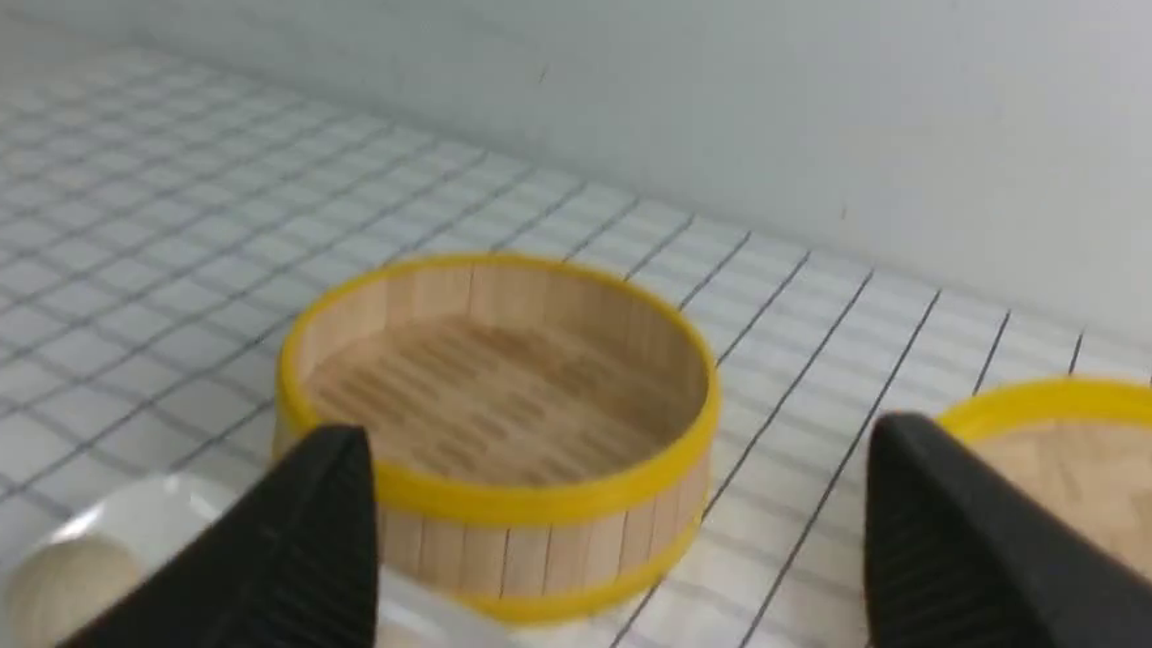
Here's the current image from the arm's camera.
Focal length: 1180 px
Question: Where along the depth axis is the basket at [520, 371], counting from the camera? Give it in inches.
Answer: Close to 25.8 inches.

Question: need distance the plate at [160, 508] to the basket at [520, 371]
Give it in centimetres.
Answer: Best guess: 20.1 centimetres.

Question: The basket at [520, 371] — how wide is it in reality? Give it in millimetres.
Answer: I'd say 205 millimetres.

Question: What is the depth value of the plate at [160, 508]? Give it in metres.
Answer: I'd say 0.543 metres.

